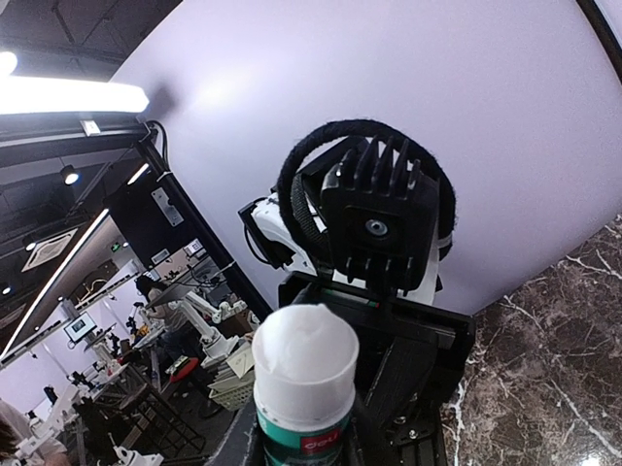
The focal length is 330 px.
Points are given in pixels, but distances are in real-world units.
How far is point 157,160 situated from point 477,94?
686 mm

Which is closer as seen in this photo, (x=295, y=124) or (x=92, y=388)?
(x=295, y=124)

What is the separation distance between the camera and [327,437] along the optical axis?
0.064 metres

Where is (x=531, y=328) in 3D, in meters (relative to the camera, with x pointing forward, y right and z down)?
(0.464, 0.393, 0.163)

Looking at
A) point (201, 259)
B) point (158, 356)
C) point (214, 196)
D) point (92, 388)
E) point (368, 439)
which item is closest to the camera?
point (368, 439)

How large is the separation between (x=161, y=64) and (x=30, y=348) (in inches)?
140.60

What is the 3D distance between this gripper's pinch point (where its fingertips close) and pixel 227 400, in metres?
0.888

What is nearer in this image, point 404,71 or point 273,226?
point 273,226

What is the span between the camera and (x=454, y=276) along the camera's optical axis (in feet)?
2.101

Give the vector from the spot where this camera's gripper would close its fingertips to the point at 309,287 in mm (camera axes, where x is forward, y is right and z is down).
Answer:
(72, 3, -25)

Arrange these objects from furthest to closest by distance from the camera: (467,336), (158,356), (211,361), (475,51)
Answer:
1. (158,356)
2. (211,361)
3. (475,51)
4. (467,336)

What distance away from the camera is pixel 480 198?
0.590 m

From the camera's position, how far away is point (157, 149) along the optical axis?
2.287 ft

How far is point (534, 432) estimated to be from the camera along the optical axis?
303 mm

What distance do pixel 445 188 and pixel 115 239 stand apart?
6.130m

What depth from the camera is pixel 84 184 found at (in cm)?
380.6

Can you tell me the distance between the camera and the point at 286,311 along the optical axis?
69mm

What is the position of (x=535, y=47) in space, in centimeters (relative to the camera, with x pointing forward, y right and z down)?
(48.2, 46.7, -37.5)

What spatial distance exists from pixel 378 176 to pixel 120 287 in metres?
4.087

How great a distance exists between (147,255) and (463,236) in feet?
2.447

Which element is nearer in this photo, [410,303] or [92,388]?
[410,303]

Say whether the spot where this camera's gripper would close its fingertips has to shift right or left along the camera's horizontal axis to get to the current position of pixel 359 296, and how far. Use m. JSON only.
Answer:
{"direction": "right", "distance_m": 0.028}

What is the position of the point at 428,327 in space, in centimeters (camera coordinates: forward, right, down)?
(14.6, 6.0, 4.4)

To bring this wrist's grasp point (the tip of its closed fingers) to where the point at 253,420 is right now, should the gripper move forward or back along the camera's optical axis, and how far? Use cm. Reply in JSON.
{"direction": "back", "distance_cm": 2.1}

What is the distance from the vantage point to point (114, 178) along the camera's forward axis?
14.061ft

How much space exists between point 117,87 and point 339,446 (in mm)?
665

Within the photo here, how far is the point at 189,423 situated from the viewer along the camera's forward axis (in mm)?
2640
